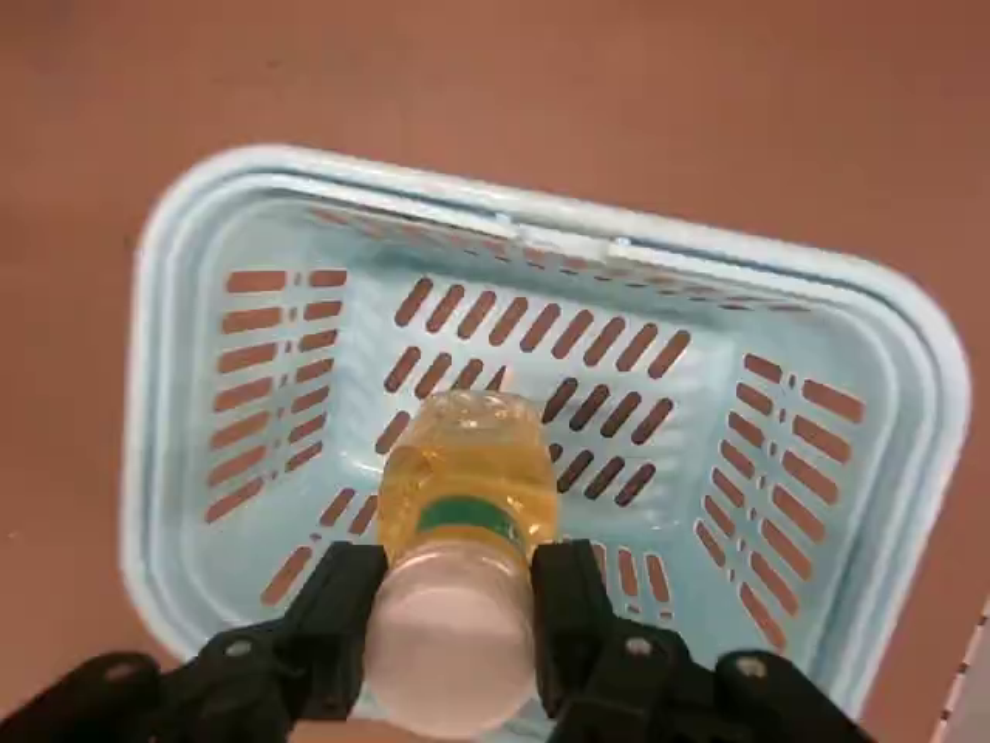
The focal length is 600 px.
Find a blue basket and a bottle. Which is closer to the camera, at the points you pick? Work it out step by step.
Blue basket: pixel (754, 398), depth ~ 35.8 cm
Bottle: pixel (480, 680), depth ~ 11.7 cm
Comparison: 11.7 < 35.8
Closer to the camera: bottle
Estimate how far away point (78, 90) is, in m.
0.399
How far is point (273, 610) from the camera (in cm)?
29.5
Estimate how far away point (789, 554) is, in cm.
29.0
